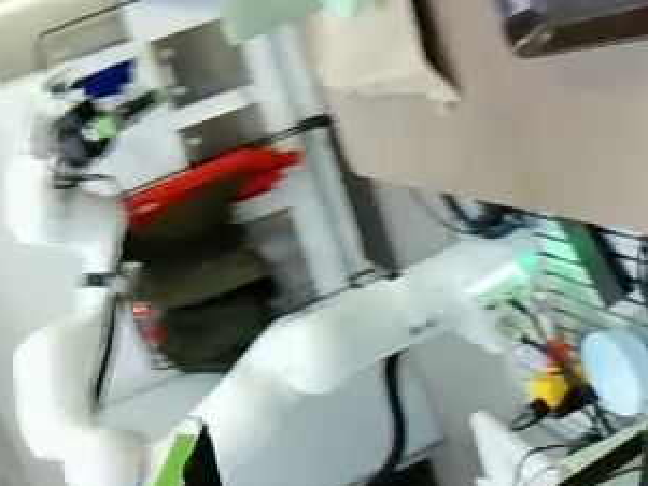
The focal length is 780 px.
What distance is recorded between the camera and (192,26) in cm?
408.6

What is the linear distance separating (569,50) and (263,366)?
66.5cm

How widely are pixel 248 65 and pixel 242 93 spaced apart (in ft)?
0.523

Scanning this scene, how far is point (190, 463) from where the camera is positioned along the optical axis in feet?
0.436

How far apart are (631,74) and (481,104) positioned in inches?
10.07

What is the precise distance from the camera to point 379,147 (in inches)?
44.45

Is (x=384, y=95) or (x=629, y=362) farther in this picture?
(x=384, y=95)

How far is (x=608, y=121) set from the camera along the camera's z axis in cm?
57.4

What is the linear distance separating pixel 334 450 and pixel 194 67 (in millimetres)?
2447

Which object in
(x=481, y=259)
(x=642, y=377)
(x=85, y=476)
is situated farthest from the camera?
(x=481, y=259)

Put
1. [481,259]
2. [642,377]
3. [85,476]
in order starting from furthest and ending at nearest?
[481,259], [85,476], [642,377]

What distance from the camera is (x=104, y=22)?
3.901 m

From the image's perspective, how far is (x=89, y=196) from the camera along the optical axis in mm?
1144

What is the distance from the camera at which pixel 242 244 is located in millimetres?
4600

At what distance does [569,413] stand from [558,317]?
14.3 centimetres

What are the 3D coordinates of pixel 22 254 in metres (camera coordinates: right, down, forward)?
(-1.666, 0.071, 4.108)

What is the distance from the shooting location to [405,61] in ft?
2.784

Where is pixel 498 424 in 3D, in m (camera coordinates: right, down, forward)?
(0.317, 0.337, 1.391)

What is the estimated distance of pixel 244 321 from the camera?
14.742 ft

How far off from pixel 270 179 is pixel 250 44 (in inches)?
30.42

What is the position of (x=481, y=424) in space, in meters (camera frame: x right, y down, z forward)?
(0.295, 0.348, 1.442)
